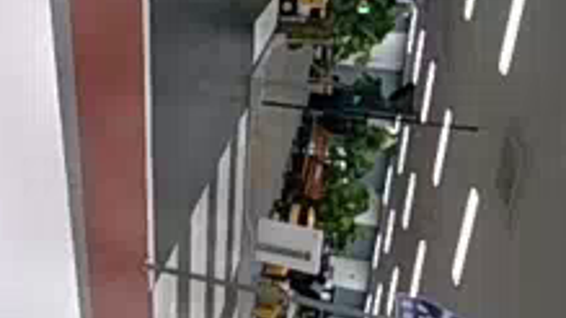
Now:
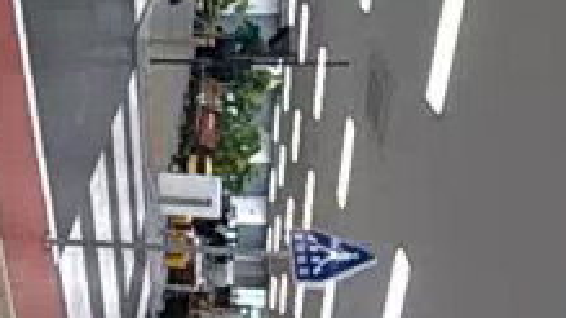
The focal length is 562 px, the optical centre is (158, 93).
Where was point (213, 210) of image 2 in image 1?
[311, 265]
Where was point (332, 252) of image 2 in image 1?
out of view
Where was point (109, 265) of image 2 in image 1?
[200, 300]
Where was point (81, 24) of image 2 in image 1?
[201, 58]
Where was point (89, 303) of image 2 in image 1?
out of view
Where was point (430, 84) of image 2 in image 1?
out of view
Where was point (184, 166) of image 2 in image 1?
[285, 215]
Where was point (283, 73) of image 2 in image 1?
[400, 133]
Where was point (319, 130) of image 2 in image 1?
[436, 198]
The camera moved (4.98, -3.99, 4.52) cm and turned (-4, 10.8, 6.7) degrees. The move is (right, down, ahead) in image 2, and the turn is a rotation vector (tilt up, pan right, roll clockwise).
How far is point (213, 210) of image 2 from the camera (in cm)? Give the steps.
In image 1: (311, 265)
Lens distortion: small
Corrected for the turn = (311, 265) rotated by (4, -10.8, -6.7) degrees = (216, 206)
Parallax in y = 206 - 210 = -4 px, too small to triangulate
Estimated depth ~ 779.1 cm
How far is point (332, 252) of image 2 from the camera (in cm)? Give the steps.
In image 1: out of view, so can't triangulate
Estimated depth ~ 332.2 cm
